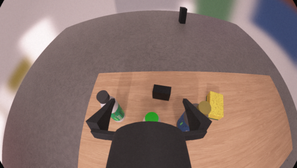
Sideways and up-down adjustment to point the claw at the sponge near (x=215, y=105) in centimetres?
right 22.7 centimeters, then down 10.8 centimeters

You're looking through the wrist camera. How would you move to aim straight at the bottle near (x=183, y=119) in centimetres?
right 8.5 centimeters, then down 9.0 centimeters

Find the left/right offset of the block near (x=161, y=92) relative to the tips of the gripper. In centimetres, please.
right 4.0 centimeters

gripper pushed 4 centimeters where it points... still short of the sponge near (x=215, y=105)?
yep

How far in front of the end effector tip, along its axis, is the block near (x=161, y=92) in centimetres?
roughly 14.3 centimeters

